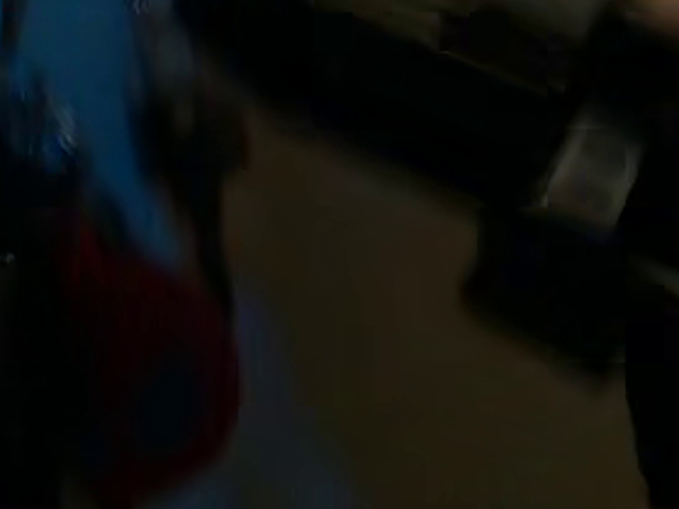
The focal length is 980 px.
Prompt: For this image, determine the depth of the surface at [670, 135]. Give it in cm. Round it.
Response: It's about 13 centimeters away.

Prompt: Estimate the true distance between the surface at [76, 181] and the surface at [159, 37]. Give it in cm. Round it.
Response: approx 4 centimeters

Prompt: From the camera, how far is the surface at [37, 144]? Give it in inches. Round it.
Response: Approximately 7 inches.

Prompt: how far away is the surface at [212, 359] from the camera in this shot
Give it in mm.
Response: About 155 millimeters.

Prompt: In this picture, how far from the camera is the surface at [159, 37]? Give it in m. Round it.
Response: About 0.20 meters.

